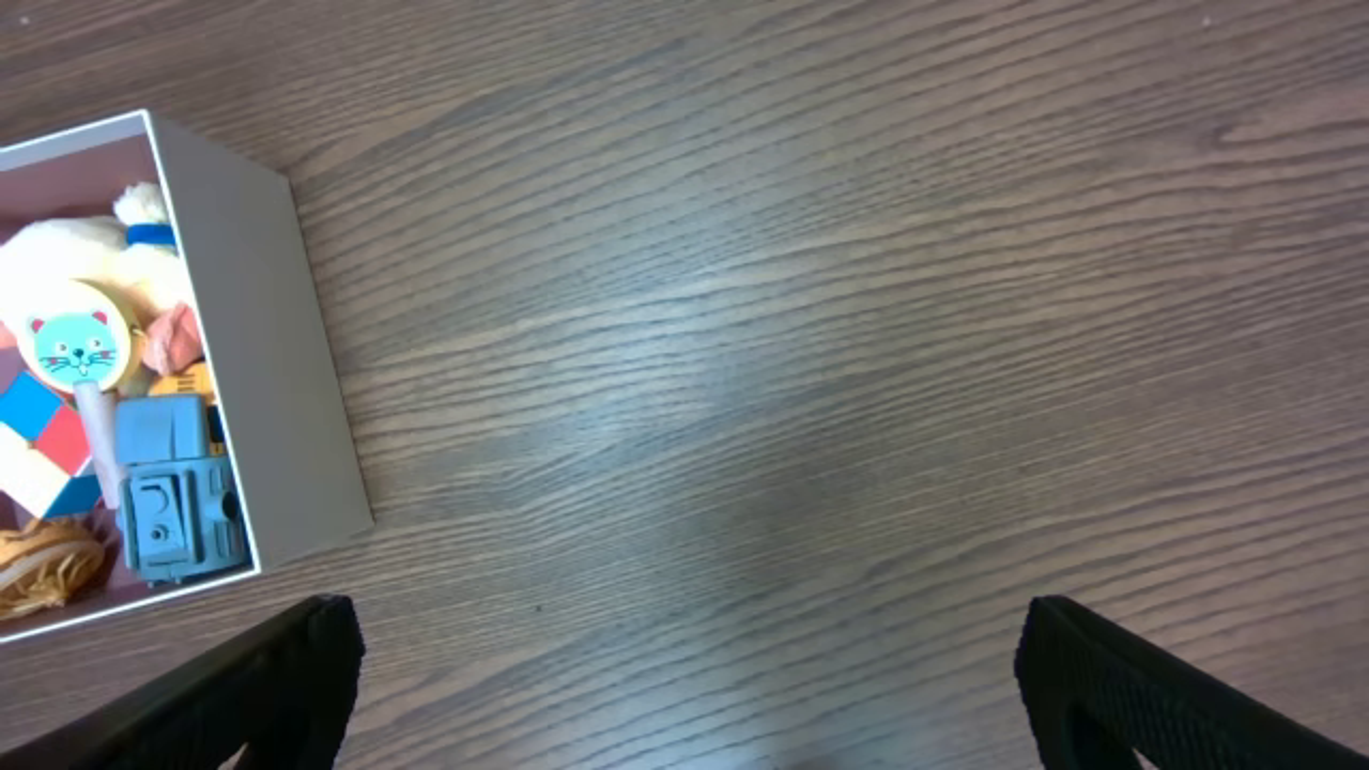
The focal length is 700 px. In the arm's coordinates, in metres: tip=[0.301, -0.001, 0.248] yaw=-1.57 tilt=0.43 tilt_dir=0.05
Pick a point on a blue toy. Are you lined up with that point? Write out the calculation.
Blue toy: at (178, 516)
Where the gripper would land: (692, 451)
Error right in the picture ≈ -0.217 m
Error up in the picture ≈ -0.023 m
Picture right, in the arm's axes = (cos(yaw), sin(yaw)) = (cos(-1.57), sin(-1.57)) = (0.001, -1.000)
Picture up, in the arm's axes = (-sin(yaw), cos(yaw)) = (1.000, 0.001)
Move = error right × picture right + error up × picture up = -0.217 × (0.001, -1.000) + (-0.023) × (1.000, 0.001) = (-0.023, 0.217) m
Goal = tip + move = (0.301, -0.001) + (-0.023, 0.217) = (0.278, 0.216) m
Length of the move = √((-0.023)² + 0.217²) = 0.218 m
Lined up (within 0.02 m)? 0.218 ≥ 0.02, so no
